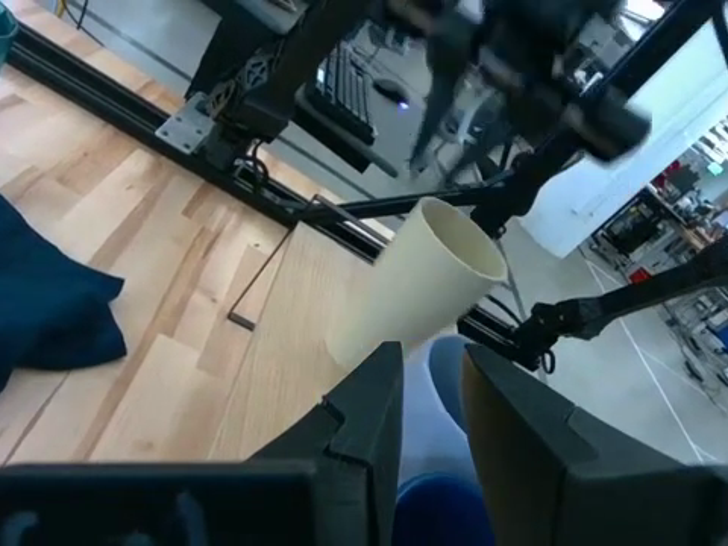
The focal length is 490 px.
- depth at the spot at column 489, row 102 (cm): 31
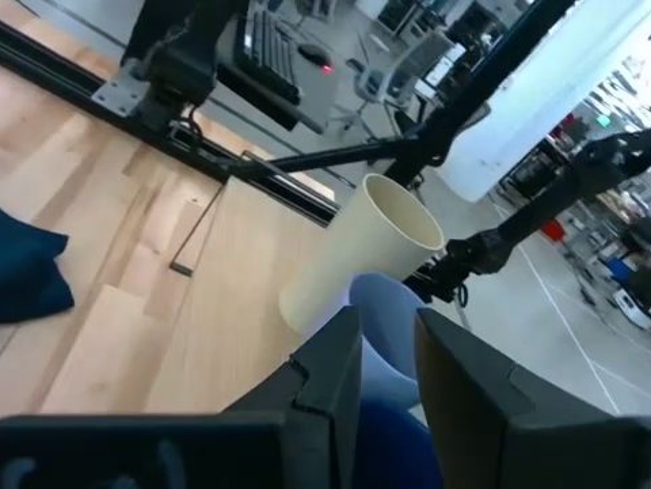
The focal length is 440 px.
- depth at the spot at column 425, row 93 (cm): 385
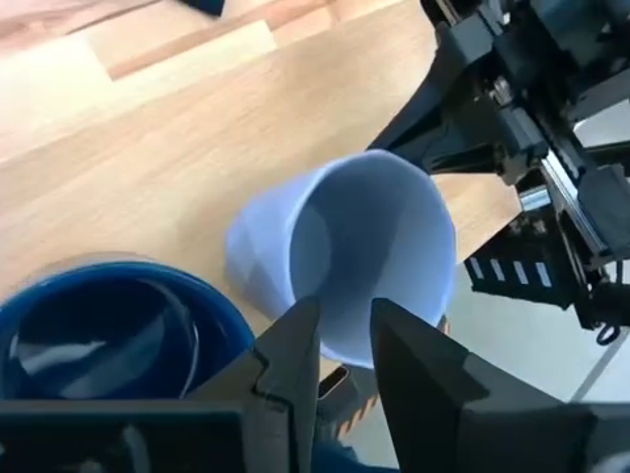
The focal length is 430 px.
- depth at the spot at column 156, row 87 (cm): 38
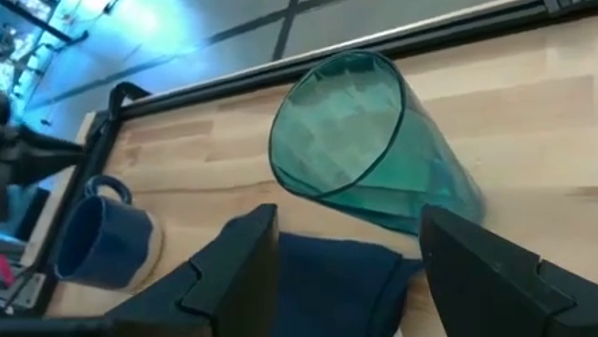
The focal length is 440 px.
- depth at the spot at column 325, row 336 (cm): 35
